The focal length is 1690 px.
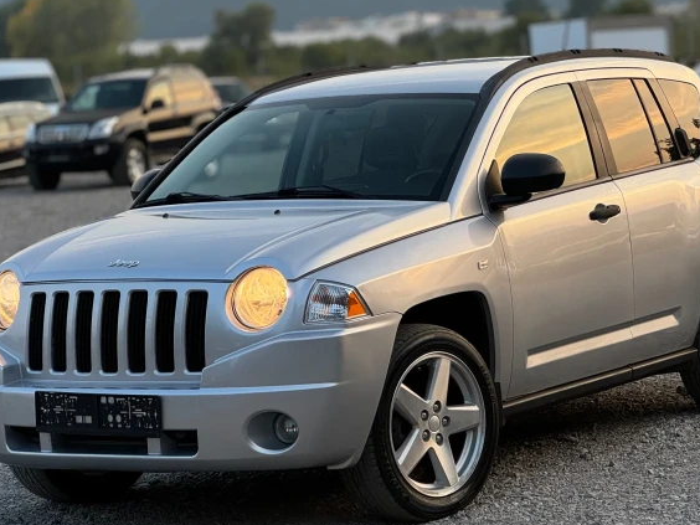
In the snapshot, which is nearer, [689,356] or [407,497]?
[407,497]

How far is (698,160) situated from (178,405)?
330 centimetres

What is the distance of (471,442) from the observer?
250 inches

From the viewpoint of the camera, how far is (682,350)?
25.2 feet

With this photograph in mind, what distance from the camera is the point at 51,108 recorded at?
35876 millimetres

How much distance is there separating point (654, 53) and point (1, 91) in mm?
33614

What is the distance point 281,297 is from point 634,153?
2412 millimetres

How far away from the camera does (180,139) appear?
30.3 m

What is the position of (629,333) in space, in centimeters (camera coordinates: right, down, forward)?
(120, 30, 724)

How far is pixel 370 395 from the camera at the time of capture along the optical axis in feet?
19.2

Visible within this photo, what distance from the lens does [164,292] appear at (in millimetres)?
5875

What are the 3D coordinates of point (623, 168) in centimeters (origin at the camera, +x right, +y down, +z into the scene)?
(121, -42, 745)

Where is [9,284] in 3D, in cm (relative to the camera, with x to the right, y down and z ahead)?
(-129, 8, 641)

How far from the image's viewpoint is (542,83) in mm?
7236

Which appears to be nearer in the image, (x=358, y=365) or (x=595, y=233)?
(x=358, y=365)

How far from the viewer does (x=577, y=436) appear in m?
7.65

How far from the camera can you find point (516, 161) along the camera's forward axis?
653 cm

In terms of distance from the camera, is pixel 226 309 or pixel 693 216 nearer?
pixel 226 309

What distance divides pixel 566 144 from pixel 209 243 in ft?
6.11

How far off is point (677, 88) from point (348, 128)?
193 cm

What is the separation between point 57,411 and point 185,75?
83.6 feet
